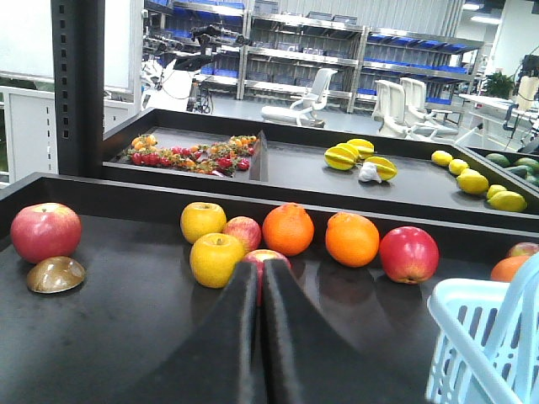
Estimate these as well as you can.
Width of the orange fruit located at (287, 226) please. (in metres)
0.089 metres

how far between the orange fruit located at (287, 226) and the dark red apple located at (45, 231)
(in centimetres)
36.8 centimetres

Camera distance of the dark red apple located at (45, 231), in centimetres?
58.9 centimetres

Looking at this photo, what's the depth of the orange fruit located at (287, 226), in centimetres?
71.1 centimetres

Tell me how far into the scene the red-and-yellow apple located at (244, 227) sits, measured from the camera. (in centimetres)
69.8 centimetres

